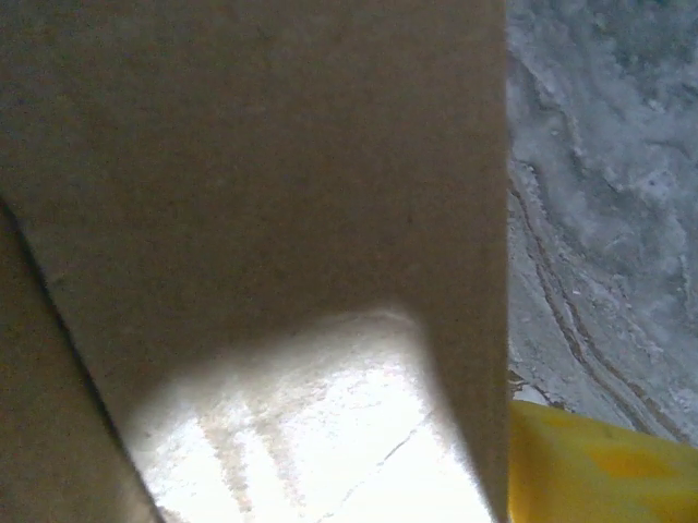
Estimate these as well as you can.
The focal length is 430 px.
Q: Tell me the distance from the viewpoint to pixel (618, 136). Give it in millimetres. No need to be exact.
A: 95
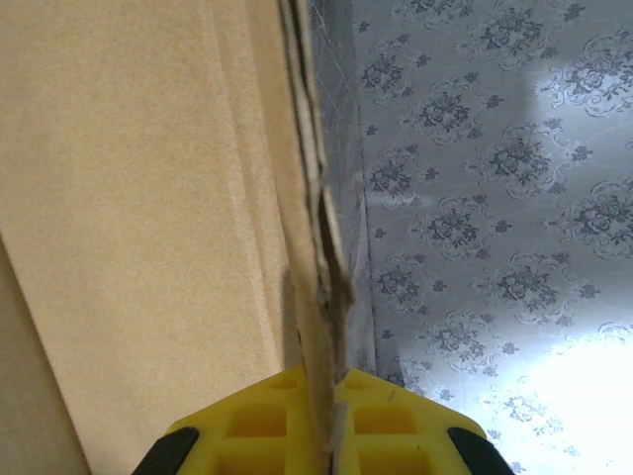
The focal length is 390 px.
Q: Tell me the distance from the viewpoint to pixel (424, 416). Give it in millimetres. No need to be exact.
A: 67
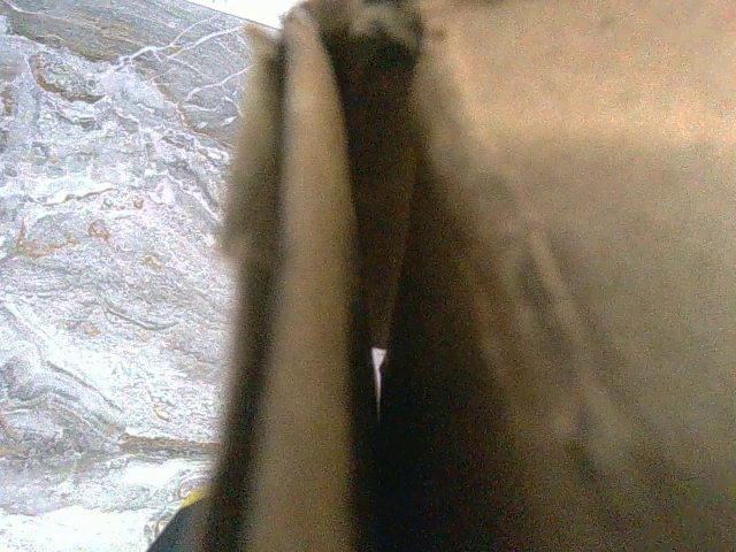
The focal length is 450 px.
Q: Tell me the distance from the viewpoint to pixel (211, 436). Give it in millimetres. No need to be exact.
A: 329
